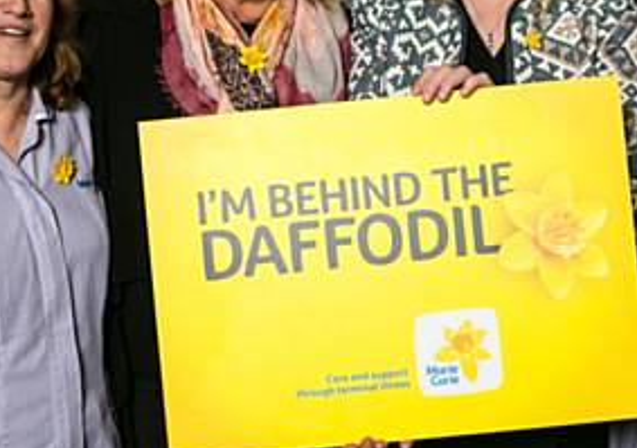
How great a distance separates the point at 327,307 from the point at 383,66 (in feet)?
1.55

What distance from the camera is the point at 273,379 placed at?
2.13 metres

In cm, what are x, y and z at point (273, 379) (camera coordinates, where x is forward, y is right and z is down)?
(213, -7, 25)

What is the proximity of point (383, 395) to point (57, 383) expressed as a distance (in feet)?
1.69

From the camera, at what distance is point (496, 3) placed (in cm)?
234

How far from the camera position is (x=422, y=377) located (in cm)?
213

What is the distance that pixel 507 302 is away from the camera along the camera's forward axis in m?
2.11

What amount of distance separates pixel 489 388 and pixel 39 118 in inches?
33.5

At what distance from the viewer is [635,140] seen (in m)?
2.26

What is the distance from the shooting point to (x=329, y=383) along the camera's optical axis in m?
2.14

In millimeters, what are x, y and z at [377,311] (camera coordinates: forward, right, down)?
(2128, 95, 140)

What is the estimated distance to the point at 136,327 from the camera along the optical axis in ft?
7.61

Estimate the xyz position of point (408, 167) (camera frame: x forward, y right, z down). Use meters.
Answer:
(2.12, 0.15, -0.09)

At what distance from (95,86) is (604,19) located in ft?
2.97

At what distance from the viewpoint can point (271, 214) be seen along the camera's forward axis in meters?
2.13

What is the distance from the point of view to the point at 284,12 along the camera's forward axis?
8.02 feet

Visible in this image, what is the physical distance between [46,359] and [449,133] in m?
0.73

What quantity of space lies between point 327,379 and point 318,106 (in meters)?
0.44
